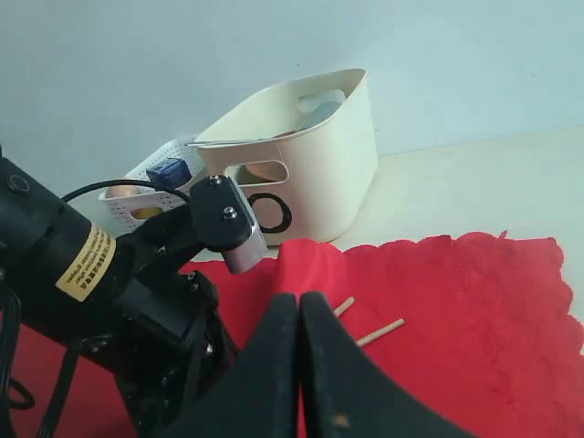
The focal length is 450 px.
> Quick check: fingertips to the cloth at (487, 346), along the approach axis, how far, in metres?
Approximately 0.175 m.
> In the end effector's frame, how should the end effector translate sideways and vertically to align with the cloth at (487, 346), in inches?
5.7 in to the right / 5.6 in down.
